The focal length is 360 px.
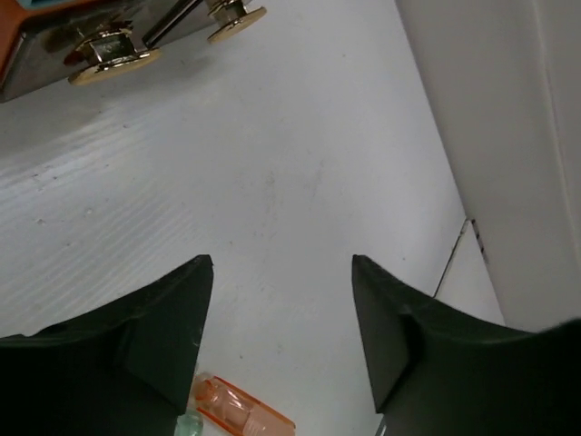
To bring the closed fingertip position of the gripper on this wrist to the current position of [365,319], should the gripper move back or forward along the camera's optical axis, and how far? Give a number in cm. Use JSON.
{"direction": "back", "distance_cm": 2.5}

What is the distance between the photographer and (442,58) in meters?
0.475

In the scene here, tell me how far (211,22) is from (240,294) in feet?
0.576

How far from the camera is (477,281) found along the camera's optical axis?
0.573 meters

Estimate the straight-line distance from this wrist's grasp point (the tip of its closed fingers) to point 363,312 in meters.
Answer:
0.041

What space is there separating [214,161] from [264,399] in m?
0.162

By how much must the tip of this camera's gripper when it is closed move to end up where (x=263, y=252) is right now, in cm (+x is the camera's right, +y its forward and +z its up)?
(-1.5, 10.3, -0.5)

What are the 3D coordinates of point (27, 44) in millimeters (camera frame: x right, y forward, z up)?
(-83, 110, 56)

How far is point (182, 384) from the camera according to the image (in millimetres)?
113

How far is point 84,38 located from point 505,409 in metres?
0.166

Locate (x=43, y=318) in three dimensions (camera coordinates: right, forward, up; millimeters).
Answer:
(-110, 155, -42)

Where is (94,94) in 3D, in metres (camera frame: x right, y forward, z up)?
(-0.101, 0.180, 0.066)

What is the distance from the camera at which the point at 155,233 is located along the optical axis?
19.6 cm

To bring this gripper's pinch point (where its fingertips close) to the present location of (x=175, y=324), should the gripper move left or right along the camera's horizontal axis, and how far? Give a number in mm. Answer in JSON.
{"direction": "left", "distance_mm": 29}

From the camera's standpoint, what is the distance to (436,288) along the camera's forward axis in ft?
1.511

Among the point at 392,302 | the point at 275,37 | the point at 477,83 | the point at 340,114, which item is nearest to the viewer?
the point at 392,302

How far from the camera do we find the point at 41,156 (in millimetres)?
161

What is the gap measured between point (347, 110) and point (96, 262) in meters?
0.265

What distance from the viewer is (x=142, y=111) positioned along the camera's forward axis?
0.650 ft

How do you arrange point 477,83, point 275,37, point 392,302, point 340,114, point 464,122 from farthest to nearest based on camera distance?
point 464,122 > point 477,83 > point 340,114 > point 275,37 > point 392,302

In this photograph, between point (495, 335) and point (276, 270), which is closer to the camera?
point (495, 335)

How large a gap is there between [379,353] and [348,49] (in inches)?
13.30

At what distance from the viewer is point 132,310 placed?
0.286 ft

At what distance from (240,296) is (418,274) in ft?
0.871

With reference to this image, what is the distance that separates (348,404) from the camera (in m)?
0.302

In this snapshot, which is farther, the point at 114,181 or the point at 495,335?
the point at 114,181

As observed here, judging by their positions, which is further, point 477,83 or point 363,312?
point 477,83
